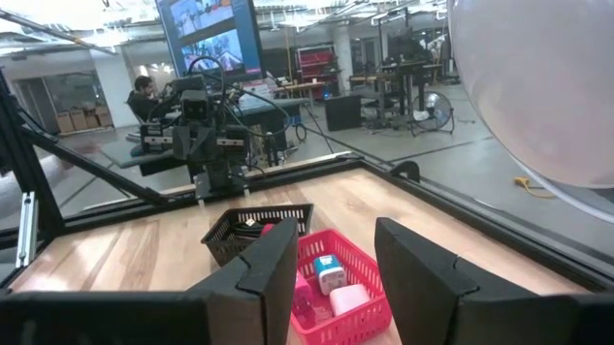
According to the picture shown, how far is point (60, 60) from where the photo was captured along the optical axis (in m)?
3.963

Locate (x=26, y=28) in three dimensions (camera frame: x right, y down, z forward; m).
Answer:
(-3.422, -1.757, 3.827)

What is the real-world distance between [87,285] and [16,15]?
16.461 feet

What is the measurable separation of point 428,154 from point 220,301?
12.448 ft

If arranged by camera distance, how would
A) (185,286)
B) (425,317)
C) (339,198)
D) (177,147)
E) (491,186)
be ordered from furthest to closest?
(491,186), (339,198), (177,147), (185,286), (425,317)

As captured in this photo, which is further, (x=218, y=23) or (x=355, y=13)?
(x=355, y=13)

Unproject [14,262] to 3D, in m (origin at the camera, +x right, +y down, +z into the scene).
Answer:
(-0.568, 0.174, 0.605)

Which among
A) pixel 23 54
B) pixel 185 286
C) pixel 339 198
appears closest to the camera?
pixel 185 286

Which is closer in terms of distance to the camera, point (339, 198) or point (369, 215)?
point (369, 215)

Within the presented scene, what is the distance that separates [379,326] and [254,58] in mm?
976

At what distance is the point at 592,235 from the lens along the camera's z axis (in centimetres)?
185.4

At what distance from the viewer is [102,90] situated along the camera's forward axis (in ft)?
13.668

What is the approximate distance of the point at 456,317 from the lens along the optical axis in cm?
5.9

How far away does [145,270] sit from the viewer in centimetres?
49.9

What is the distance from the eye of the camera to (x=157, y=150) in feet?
1.864

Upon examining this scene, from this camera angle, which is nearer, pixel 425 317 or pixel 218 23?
pixel 425 317

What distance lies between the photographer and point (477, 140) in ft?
12.524

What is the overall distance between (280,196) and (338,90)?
13.476 feet

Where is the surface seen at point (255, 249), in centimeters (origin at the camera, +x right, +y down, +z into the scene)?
(-1.3, 1.9, 7.7)

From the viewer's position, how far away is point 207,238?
469 millimetres

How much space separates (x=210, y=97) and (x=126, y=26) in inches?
176.23

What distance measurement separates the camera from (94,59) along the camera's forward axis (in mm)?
4048

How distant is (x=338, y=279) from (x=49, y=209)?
0.643m
